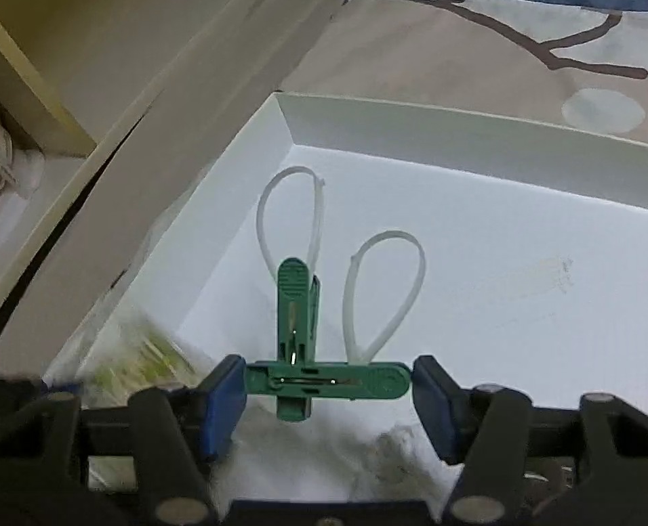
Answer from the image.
How far does the camera sit from the spot at column 444, row 163? Answer in a sentence.
I'd estimate 0.330 metres.
Which is at less depth: the spot at column 501, row 265 or the spot at column 209, row 48? Answer in a sentence.
Pretty sure it's the spot at column 501, row 265.
Find the distance between the spot at column 501, row 265 and the spot at column 353, row 389. Tell me briefly.
~0.178 metres
